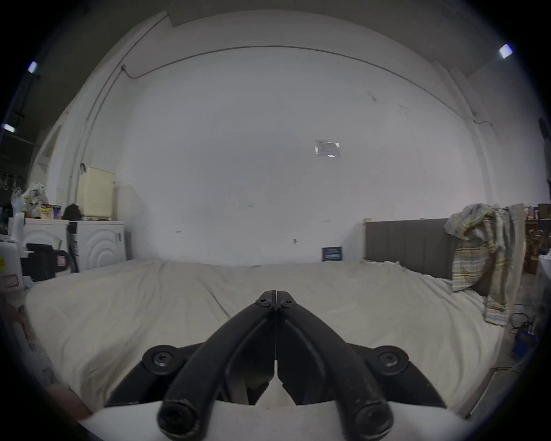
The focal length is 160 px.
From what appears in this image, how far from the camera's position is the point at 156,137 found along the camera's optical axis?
1241mm

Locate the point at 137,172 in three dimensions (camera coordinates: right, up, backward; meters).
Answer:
(-1.415, 0.498, -1.231)

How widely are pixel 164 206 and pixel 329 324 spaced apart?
4.871ft

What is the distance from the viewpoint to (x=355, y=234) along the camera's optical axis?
1287 millimetres

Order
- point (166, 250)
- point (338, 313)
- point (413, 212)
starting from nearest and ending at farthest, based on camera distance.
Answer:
1. point (338, 313)
2. point (166, 250)
3. point (413, 212)

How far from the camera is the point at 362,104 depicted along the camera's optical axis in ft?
4.466

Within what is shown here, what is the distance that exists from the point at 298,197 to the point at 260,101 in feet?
3.347

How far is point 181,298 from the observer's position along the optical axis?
536mm

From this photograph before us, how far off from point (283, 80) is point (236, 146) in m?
0.969

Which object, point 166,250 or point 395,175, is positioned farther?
point 395,175

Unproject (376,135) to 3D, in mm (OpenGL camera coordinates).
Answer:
(1057, 899, -1349)

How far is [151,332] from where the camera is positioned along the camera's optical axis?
0.971ft

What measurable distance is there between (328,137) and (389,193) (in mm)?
799

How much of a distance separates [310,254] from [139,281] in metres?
1.189

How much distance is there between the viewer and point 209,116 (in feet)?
4.160

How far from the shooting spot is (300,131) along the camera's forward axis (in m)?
1.306

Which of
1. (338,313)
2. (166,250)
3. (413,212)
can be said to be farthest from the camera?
(413,212)

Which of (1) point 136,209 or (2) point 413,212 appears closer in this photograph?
(1) point 136,209

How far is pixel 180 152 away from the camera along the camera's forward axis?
1.249m

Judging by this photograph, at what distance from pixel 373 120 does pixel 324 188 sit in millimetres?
1073

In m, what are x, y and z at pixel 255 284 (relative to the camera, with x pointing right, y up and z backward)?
(-0.098, -0.312, -0.752)

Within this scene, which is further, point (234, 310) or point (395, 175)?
point (395, 175)

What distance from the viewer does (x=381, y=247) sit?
94.8 cm
